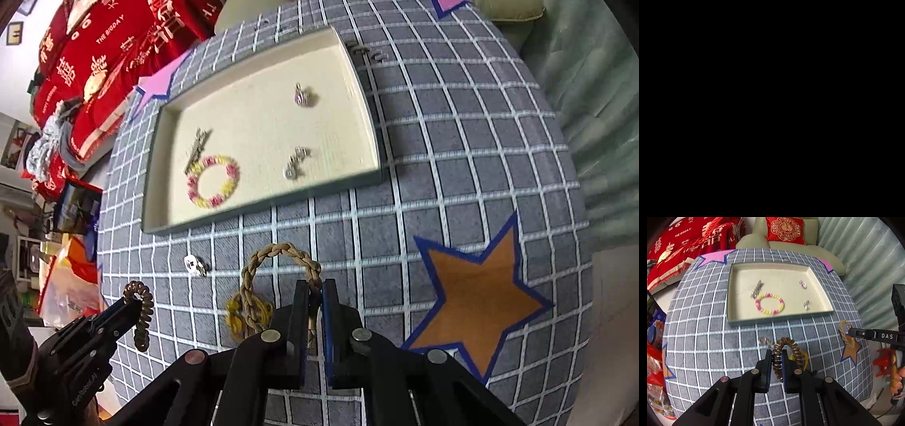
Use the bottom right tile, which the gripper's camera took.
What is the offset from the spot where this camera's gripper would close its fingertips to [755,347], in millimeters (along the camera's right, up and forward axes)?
(-47, -10, 78)

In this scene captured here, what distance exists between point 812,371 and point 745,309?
221 mm

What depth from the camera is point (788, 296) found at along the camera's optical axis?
0.275 metres

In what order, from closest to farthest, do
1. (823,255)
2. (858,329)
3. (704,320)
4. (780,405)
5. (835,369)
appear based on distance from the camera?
(858,329) → (780,405) → (704,320) → (835,369) → (823,255)

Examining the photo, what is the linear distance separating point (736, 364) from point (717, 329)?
0.300 feet

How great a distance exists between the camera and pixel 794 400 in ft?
0.591

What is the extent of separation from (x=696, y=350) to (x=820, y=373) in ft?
1.009

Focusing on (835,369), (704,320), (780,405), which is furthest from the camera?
(835,369)

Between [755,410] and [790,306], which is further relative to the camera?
[790,306]

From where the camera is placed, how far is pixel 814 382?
6.2cm

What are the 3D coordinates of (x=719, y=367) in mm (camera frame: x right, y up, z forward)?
(-125, -87, 174)

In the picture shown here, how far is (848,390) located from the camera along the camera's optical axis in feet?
0.690

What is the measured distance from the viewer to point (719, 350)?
187 millimetres

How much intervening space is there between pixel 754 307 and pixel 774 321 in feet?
0.205

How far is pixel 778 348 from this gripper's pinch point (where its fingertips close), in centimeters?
1.7

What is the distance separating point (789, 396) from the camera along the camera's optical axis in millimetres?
182

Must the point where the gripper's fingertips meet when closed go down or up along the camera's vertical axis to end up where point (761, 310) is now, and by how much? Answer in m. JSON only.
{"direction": "up", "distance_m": 0.074}

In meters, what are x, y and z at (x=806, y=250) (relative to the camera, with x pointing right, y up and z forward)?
(0.260, 0.695, 0.676)

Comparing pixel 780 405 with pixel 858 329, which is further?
pixel 780 405

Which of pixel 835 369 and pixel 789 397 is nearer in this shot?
pixel 789 397

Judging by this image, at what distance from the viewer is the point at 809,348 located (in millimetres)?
235

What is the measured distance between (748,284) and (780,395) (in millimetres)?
302

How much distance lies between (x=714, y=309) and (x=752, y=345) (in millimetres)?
138

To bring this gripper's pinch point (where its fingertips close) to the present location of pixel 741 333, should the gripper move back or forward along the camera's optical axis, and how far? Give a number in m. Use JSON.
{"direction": "forward", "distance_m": 0.081}

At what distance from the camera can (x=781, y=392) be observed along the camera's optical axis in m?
0.183

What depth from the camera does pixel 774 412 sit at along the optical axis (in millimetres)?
162

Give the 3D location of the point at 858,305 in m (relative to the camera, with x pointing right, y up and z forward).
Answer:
(0.734, 0.195, 0.659)
